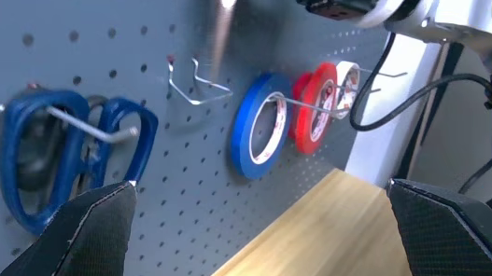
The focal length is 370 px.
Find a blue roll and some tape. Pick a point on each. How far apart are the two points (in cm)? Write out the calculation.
Blue roll: at (272, 84), depth ≈ 37.3 cm
Tape: at (319, 93), depth ≈ 46.3 cm
Gap in the image plane ≈ 7.1 cm
Depth gap = 46.3 - 37.3 = 9.0 cm
Total distance = √(gap in the image plane² + depth gap²) = √(7.1² + 9.0²) = 11.5 cm
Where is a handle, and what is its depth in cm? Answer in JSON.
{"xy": [116, 107], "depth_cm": 20.0}
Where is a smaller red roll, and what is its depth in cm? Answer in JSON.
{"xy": [299, 88], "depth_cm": 44.1}
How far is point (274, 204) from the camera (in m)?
0.535
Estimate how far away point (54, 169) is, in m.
0.199
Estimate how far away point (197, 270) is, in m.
0.427
